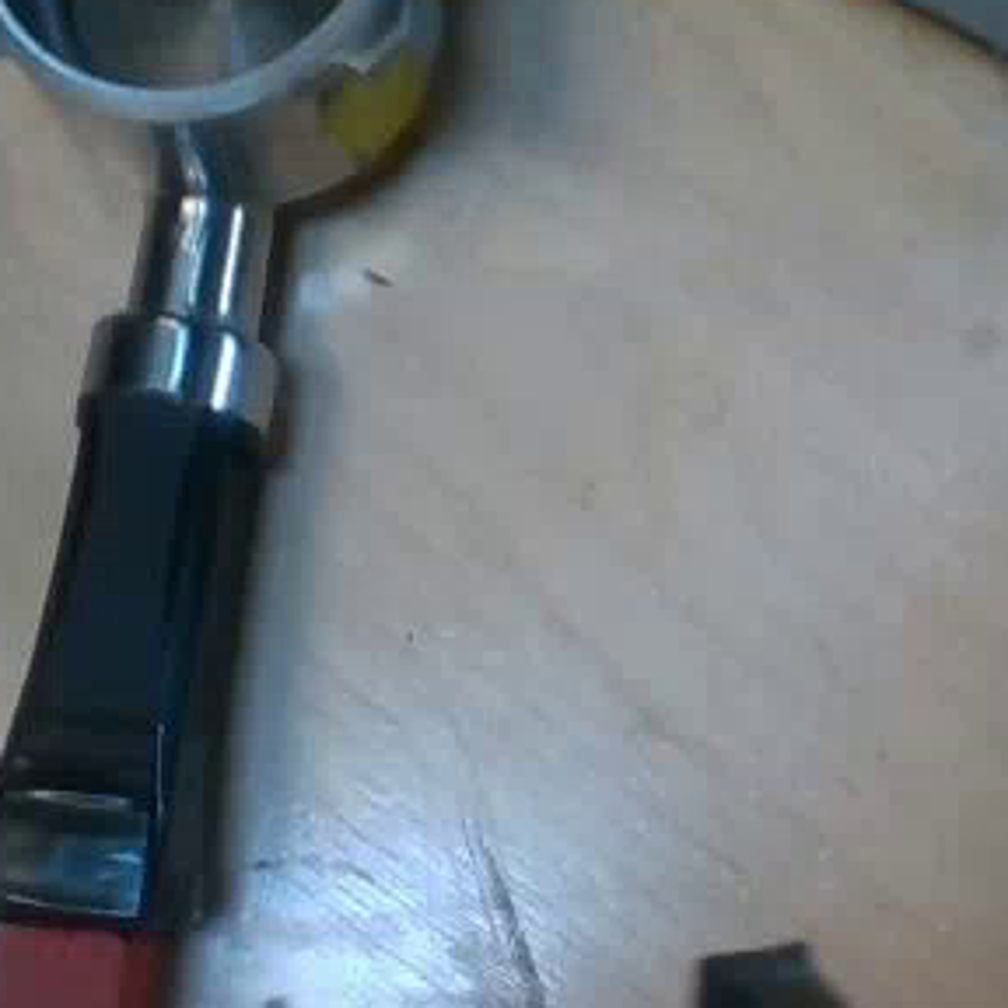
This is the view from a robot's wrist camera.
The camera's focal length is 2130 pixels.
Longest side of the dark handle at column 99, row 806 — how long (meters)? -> 0.069 m
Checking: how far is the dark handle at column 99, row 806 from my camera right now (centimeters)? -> 27.7 cm
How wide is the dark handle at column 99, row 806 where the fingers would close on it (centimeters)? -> 2.7 cm
